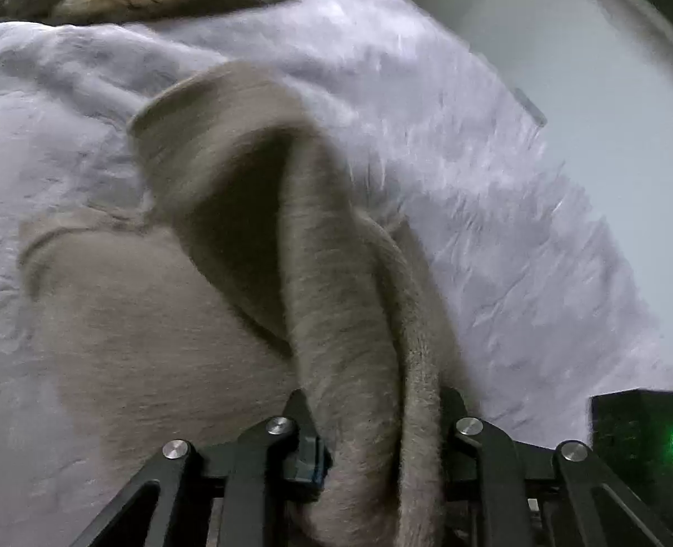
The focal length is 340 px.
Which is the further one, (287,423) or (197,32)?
(197,32)

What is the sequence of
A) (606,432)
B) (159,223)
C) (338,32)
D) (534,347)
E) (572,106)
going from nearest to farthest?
(606,432) → (159,223) → (534,347) → (338,32) → (572,106)

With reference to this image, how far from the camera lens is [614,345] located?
10.42 inches

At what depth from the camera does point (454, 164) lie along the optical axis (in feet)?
0.935

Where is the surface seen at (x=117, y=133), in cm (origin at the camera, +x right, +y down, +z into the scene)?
(-16.5, -10.2, 20.3)

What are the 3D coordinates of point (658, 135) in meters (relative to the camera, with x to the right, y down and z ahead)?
(0.898, -0.406, 0.594)

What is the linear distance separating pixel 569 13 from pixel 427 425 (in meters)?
1.287

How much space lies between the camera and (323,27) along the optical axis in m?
0.325

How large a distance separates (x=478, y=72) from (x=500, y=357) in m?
0.335

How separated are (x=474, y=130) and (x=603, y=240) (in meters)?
0.206

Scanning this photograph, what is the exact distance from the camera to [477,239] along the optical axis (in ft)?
0.915

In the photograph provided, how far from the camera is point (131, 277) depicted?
0.514ft

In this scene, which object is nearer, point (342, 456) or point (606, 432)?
point (342, 456)

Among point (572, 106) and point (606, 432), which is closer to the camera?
point (606, 432)

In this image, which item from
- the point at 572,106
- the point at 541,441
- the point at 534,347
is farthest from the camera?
the point at 572,106

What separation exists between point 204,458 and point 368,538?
4.5cm

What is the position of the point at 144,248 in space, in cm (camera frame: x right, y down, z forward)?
(-10.7, -1.4, 17.0)

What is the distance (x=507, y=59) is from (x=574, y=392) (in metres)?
1.184

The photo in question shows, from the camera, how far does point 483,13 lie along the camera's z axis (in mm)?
923

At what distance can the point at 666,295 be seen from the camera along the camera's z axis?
2.235 feet

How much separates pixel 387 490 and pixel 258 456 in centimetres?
3.2

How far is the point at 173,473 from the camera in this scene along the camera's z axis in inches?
2.42

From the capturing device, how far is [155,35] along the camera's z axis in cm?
23.9
